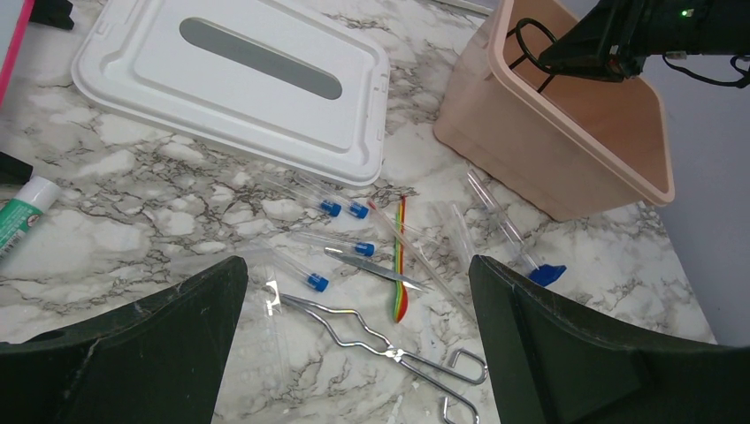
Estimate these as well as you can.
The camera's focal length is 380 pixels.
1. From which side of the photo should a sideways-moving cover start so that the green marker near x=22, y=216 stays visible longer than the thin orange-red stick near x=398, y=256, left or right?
Right.
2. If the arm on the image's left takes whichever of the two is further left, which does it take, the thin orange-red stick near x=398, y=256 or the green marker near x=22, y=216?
The green marker.
